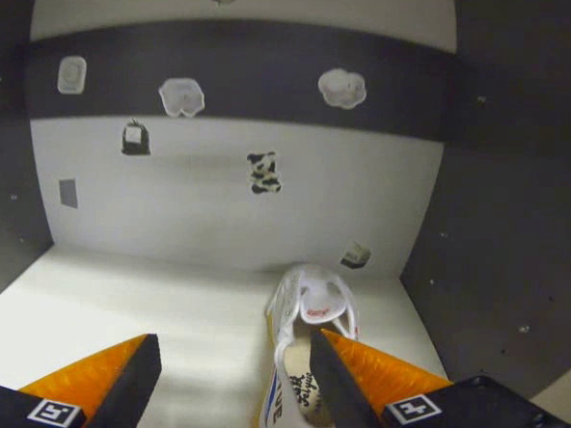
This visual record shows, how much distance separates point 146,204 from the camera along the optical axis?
1.124 feet

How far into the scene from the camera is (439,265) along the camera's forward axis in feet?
1.043

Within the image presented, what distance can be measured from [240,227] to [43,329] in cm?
26.2

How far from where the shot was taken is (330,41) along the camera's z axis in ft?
0.877

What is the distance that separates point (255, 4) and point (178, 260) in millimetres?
359

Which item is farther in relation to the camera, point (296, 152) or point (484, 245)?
point (296, 152)

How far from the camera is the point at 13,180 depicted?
0.845ft

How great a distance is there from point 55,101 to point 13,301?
0.276m

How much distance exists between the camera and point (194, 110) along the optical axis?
11.55 inches

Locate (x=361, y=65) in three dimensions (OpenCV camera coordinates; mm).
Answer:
(85, -171, 280)

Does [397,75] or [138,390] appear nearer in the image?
[138,390]

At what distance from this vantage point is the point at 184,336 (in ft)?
0.874

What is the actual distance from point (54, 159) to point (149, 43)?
20.1cm

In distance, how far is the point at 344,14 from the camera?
25.2cm

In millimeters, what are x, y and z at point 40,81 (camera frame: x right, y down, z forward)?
(-283, -180, 247)

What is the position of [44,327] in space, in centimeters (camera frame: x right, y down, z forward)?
(-23.6, 13.8, 22.4)

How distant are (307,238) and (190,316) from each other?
6.76 inches

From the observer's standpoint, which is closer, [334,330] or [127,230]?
[334,330]

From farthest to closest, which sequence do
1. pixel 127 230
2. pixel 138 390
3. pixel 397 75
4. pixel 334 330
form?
pixel 127 230 → pixel 397 75 → pixel 334 330 → pixel 138 390

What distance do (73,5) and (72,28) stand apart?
0.118ft

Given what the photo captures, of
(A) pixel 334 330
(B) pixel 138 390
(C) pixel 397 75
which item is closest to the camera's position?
(B) pixel 138 390

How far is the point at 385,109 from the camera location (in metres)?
0.304

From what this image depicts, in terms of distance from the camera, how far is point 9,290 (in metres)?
0.250
